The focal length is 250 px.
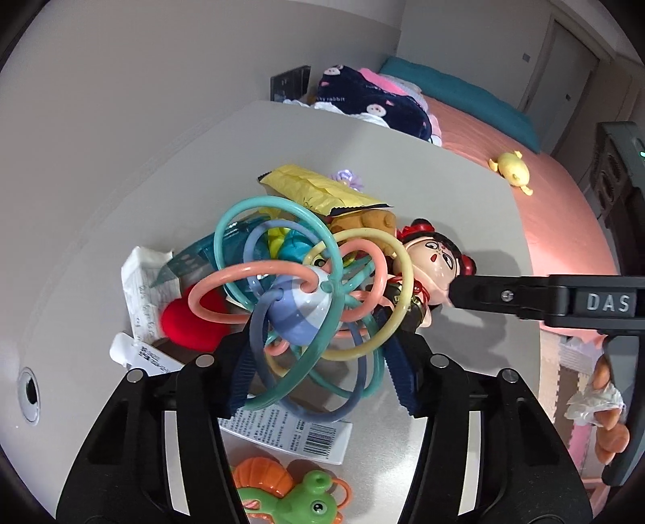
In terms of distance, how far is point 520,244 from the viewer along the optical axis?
25.0 cm

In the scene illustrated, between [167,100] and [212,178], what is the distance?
13.1 cm

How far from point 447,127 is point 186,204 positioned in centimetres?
134.9

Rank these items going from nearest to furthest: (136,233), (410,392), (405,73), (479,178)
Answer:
1. (410,392)
2. (136,233)
3. (479,178)
4. (405,73)

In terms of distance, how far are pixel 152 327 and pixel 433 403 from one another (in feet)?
0.562

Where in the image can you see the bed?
[564, 201]

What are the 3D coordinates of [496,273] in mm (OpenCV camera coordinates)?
(184, 16, 218)

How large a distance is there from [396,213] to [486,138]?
1.474 m

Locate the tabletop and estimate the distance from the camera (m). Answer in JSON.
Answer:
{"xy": [464, 193], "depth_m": 0.289}

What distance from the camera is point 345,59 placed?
28.01 inches

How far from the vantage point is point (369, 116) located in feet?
1.449

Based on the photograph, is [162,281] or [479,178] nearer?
[162,281]

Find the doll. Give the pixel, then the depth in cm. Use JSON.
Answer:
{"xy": [431, 266], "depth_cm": 15.4}

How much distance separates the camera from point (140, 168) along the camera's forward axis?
9.05 inches

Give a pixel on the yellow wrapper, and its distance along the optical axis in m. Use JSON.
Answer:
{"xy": [319, 189], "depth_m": 0.192}

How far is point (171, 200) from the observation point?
0.744ft

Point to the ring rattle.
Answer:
(306, 298)

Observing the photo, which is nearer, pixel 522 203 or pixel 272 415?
pixel 272 415

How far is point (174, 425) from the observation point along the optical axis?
0.115 m

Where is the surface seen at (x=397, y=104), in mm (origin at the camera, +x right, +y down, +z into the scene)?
(176, -366, 491)

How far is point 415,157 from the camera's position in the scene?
1.059ft

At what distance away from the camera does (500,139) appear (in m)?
1.223
